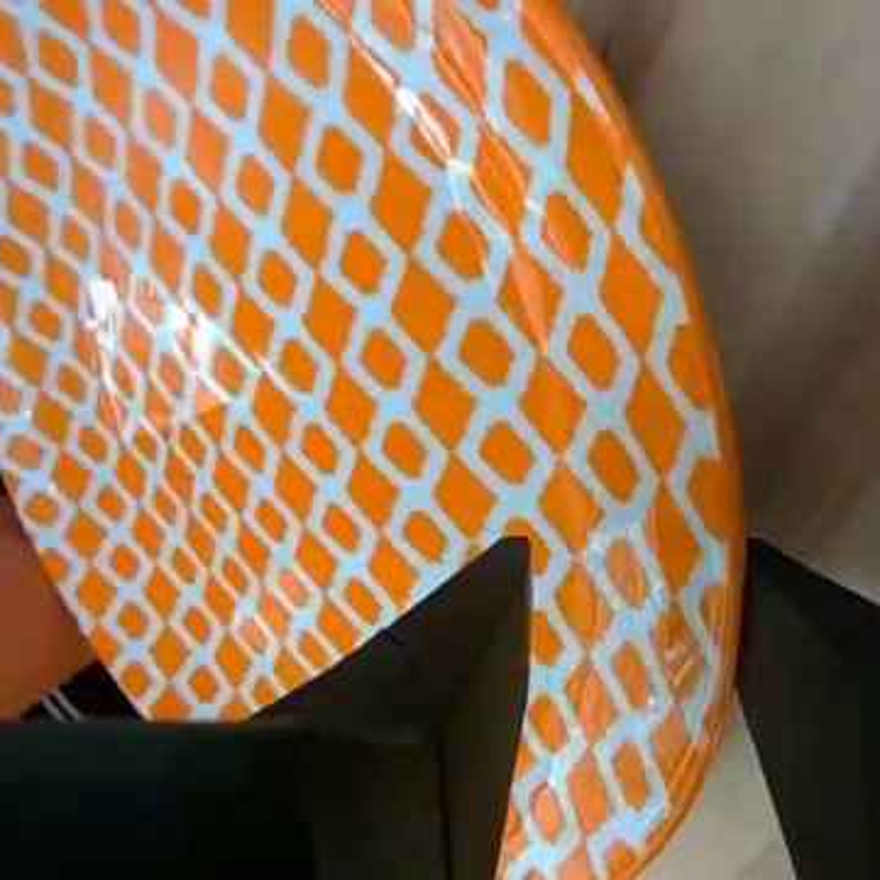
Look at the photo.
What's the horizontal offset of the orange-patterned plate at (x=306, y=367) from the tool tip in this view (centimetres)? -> left by 5.6cm
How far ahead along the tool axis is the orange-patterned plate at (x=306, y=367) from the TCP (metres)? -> roughly 0.047m
